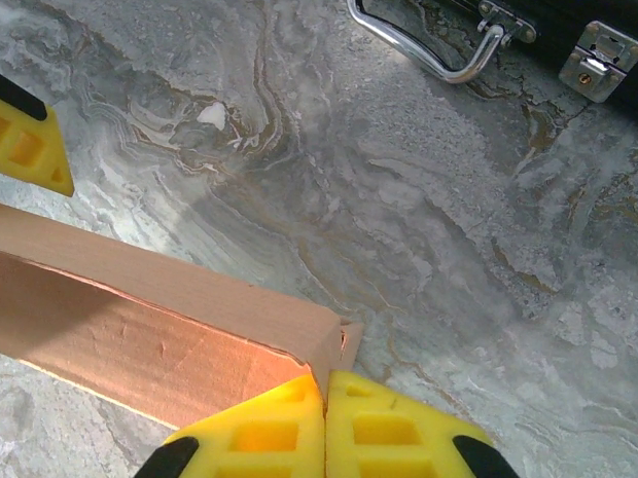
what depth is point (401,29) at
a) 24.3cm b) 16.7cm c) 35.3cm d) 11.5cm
a
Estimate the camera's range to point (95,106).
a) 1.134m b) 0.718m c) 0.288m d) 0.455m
c
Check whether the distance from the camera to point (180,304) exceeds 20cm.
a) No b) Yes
a
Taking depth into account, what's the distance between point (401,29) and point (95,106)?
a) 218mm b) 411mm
a
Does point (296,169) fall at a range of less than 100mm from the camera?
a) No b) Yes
a
